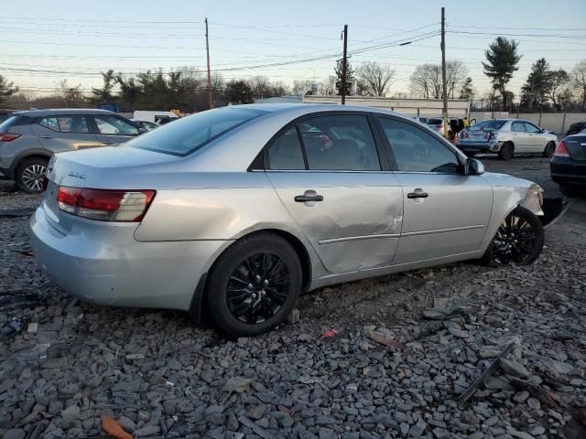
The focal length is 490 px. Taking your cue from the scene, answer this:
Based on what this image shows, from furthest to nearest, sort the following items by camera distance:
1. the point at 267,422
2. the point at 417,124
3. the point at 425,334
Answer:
the point at 417,124 > the point at 425,334 > the point at 267,422

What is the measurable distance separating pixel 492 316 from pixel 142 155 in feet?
9.24

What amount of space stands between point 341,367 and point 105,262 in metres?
1.52

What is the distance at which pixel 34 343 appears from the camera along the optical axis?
3.10 meters

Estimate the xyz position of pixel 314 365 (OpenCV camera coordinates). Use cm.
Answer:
(13, 90, 300)

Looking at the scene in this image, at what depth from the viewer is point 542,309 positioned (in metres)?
3.91

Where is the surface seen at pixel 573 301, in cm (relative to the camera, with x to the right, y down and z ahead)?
(236, 69, 410)

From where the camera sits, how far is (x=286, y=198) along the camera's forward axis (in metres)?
3.23

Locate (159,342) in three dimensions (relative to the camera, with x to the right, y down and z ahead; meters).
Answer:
(-0.88, 0.81, 3.22)

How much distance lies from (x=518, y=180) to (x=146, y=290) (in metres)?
3.86

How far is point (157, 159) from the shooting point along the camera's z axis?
3098 millimetres

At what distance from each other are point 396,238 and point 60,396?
253cm

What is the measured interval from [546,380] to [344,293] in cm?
180

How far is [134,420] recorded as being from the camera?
94.0 inches

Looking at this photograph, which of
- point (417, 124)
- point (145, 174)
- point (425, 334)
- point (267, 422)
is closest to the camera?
point (267, 422)

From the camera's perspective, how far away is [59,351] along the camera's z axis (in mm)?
3002

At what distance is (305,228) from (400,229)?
92cm

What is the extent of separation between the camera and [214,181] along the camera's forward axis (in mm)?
3004

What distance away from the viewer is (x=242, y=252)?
3100mm

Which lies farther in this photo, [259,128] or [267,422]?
[259,128]

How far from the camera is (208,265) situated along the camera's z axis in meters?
3.00

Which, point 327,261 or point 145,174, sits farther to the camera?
point 327,261
